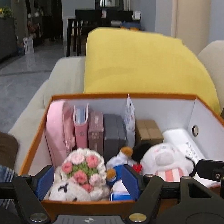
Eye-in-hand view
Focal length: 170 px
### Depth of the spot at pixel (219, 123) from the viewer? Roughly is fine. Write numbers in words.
twenty-five centimetres

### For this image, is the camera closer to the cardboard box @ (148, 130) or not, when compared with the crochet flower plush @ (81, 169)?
no

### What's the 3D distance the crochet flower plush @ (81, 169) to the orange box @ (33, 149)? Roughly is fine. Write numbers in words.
seven centimetres

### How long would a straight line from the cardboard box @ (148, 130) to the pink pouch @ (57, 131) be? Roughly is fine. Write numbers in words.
sixteen centimetres

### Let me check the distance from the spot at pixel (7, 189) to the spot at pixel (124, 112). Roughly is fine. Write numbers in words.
twenty-six centimetres

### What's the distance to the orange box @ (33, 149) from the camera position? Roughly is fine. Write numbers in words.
nineteen centimetres

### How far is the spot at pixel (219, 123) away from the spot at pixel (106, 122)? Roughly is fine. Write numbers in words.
twenty-one centimetres

